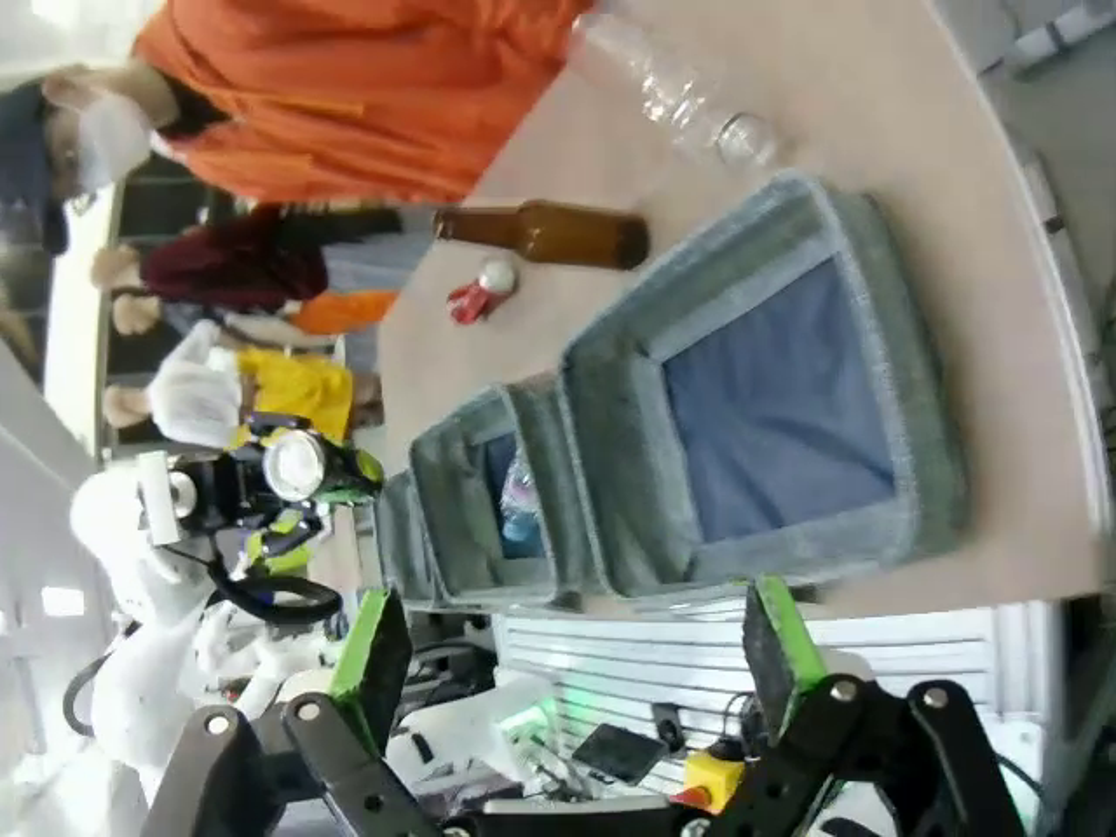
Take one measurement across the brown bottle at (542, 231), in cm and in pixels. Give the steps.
True size ≈ 5.1 cm
Opposite edges: (539, 262), (545, 201)
Size in the image = sqrt((545 - 539)^2 + (262 - 201)^2) = 61 px
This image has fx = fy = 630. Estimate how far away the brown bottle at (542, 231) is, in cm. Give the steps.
Distance from the camera = focal length * true size / size in the image = 630 * 5.1 / 61 = 52.7 cm
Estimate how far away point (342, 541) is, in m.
2.459
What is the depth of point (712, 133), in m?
0.401
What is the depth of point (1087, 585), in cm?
24.8
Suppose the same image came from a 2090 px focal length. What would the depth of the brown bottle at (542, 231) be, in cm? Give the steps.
Distance from the camera = focal length * true size / size in the image = 2090 * 5.1 / 61 = 174.7 cm
